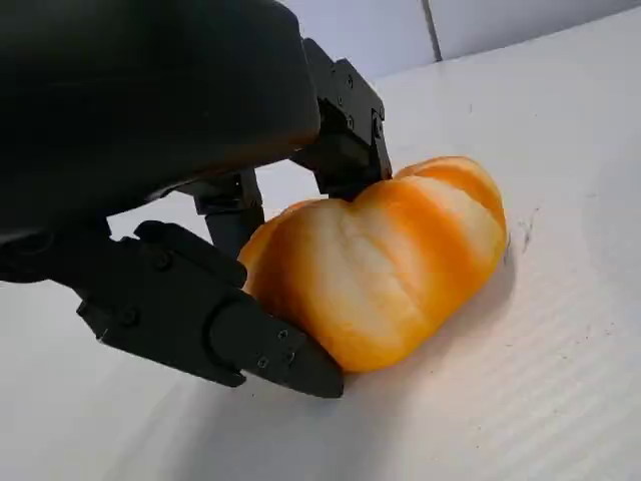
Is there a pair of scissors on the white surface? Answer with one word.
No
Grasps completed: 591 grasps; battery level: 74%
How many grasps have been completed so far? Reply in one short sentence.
So far, 591 grasps have been completed.
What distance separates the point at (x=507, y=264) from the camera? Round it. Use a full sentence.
The point at (x=507, y=264) lies at roughly 16 cm from the camera.
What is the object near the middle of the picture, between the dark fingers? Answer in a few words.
A bread roll, possibly a toy
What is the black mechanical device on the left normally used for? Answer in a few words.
Gripping and holding objects
